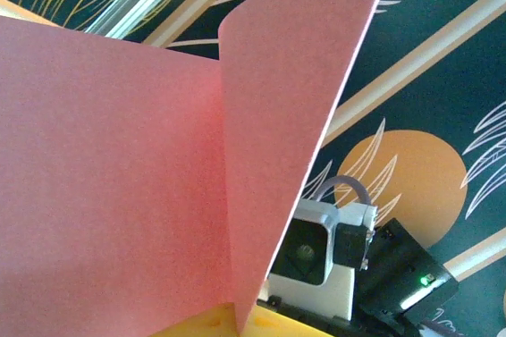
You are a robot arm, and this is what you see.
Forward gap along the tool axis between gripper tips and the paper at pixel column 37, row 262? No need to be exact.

Around 3 cm forward.

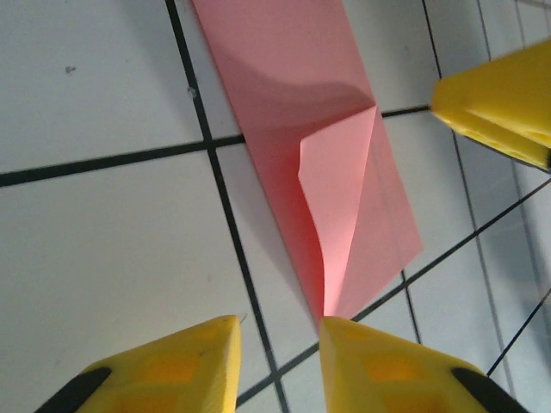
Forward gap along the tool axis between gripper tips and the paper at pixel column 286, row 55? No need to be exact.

Around 11 cm forward.

